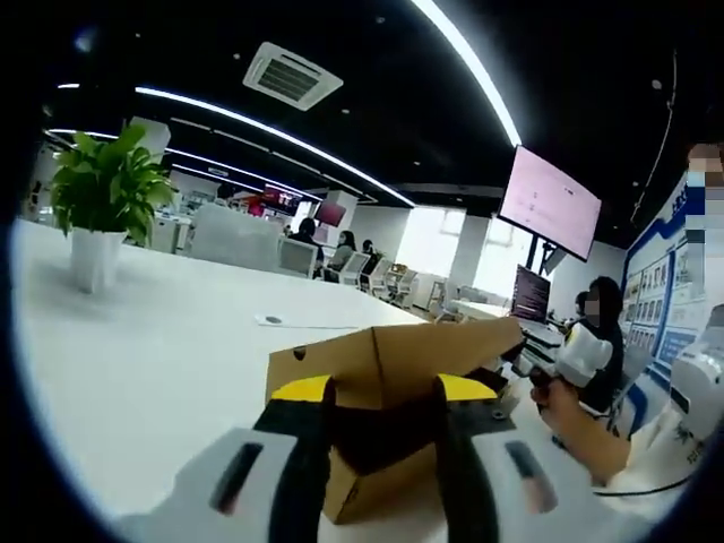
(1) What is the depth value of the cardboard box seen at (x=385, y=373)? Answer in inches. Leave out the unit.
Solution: 4.1
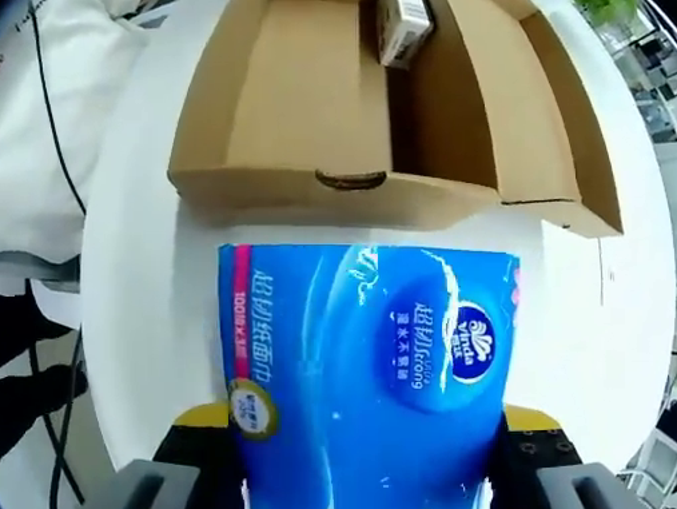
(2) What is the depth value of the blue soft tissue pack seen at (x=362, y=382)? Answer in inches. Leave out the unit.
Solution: 2.3
